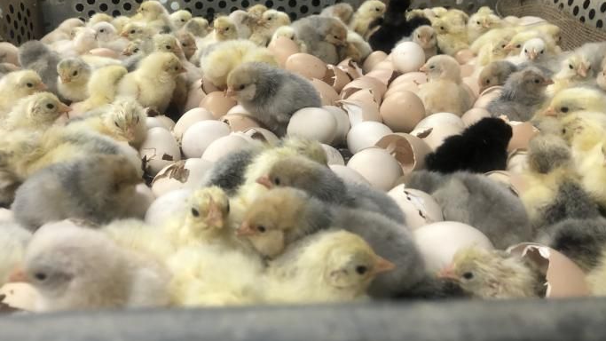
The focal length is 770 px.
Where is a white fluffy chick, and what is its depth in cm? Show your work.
Location: (90, 271)
Endpoints: (25, 258), (167, 289)
Apparent size = √((167 - 25)² + (289 - 258)²) = 145 px
Physical size ≈ 8.2 cm
Depth = focal length × physical size / apparent size = 770 × 8.2 / 145 = 43.5 cm
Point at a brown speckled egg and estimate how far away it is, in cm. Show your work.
Location: (402, 111)
Endpoints: (381, 114), (424, 107)
Apparent size = √((424 - 381)² + (114 - 107)²) = 44 px
Physical size ≈ 4.0 cm
Depth = focal length × physical size / apparent size = 770 × 4.0 / 44 = 70.0 cm
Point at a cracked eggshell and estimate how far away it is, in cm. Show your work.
Location: (554, 271)
Endpoints: (518, 244), (587, 296)
Apparent size = √((587 - 518)² + (296 - 244)²) = 86 px
Physical size ≈ 5.4 cm
Depth = focal length × physical size / apparent size = 770 × 5.4 / 86 = 48.3 cm
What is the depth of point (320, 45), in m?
0.893
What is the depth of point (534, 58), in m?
0.805
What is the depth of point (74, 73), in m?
0.756
